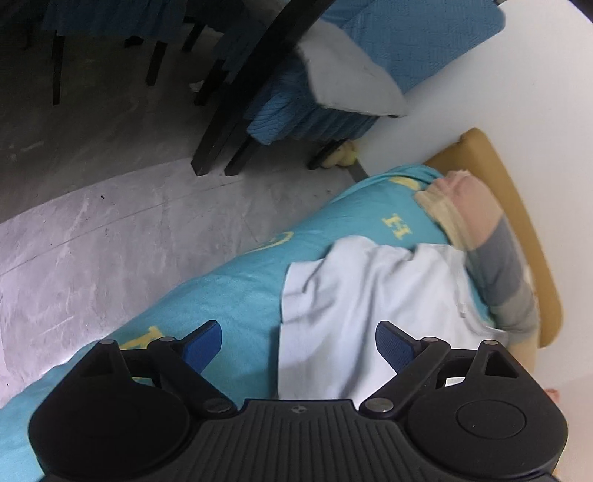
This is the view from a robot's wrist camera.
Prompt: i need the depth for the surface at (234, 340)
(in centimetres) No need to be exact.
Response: 21 cm.

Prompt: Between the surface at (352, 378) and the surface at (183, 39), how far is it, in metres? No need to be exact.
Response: 1.35 m.

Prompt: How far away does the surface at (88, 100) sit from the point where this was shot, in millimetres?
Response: 543 mm.

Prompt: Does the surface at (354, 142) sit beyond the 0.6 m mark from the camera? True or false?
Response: True.

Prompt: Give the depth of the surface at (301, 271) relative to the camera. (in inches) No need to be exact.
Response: 10 in.

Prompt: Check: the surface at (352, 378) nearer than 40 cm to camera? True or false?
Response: True.

